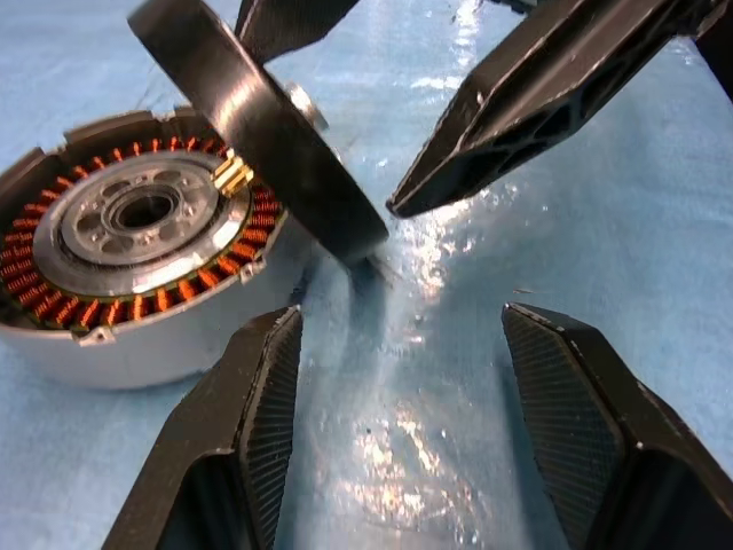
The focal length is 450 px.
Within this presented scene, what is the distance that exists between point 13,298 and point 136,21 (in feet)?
0.24

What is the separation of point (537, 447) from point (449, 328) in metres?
0.05

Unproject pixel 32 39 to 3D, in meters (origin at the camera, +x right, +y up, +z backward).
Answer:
(-0.222, 0.161, -0.295)

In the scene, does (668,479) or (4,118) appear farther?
(4,118)

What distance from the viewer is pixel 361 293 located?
143mm

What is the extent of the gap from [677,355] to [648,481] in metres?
0.08

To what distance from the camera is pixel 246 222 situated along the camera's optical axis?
123mm

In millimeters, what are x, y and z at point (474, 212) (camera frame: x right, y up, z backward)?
(39, 25, -165)

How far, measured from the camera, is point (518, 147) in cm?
9.1

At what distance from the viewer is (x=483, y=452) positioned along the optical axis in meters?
0.11

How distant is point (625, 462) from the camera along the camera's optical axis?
0.06 meters

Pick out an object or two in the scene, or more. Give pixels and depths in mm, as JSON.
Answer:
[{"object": "motor housing", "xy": [136, 269], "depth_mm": 113}]

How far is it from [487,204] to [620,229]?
1.84 inches

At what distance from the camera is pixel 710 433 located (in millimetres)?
111

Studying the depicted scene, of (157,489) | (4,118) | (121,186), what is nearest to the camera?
(157,489)

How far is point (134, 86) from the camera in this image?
245mm

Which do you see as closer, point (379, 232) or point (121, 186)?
point (379, 232)

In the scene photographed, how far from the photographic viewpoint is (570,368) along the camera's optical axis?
0.244 feet
